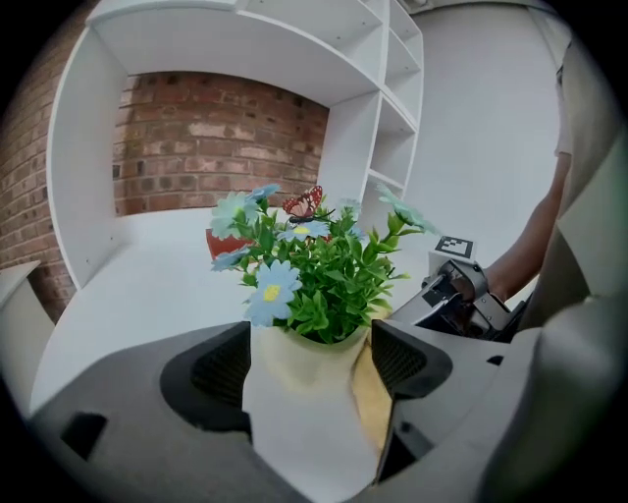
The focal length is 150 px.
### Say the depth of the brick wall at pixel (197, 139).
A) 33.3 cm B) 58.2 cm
A)

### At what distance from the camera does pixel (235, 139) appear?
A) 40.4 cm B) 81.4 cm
A)

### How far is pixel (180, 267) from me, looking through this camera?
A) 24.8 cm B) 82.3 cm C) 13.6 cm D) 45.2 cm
A)

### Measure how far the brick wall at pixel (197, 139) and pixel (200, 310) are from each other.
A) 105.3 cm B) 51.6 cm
B)

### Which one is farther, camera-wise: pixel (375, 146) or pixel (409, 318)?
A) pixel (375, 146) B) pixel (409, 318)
A)

